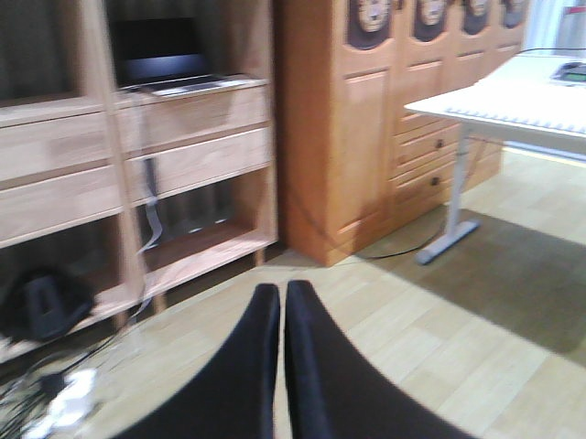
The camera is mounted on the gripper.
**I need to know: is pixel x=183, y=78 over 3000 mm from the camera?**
No

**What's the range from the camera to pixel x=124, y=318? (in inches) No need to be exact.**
60 in

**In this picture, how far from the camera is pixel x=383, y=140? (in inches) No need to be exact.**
74 in

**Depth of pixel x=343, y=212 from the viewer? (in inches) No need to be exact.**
72 in

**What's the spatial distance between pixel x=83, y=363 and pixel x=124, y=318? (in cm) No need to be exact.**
18 cm

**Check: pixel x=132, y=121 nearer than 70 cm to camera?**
No

